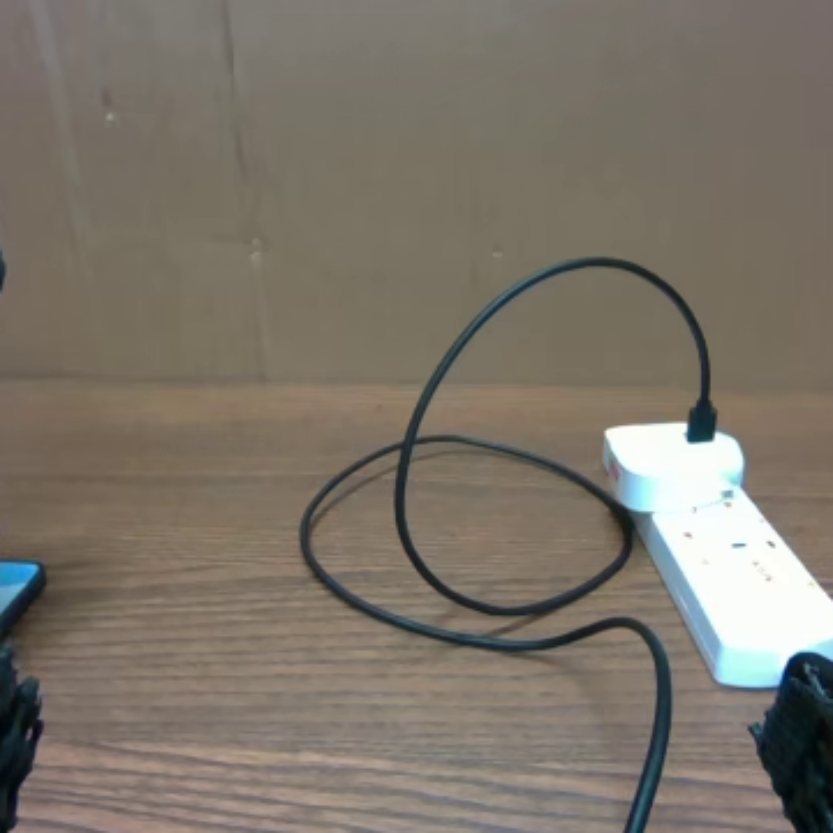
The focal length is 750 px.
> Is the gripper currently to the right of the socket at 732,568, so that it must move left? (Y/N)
N
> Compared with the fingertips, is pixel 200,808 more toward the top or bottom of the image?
bottom
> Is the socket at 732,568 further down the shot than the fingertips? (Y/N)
N
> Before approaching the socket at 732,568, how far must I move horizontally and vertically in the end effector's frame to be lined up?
right 15.3 centimetres; down 14.8 centimetres
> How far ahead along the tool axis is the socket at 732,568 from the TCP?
22.9 centimetres
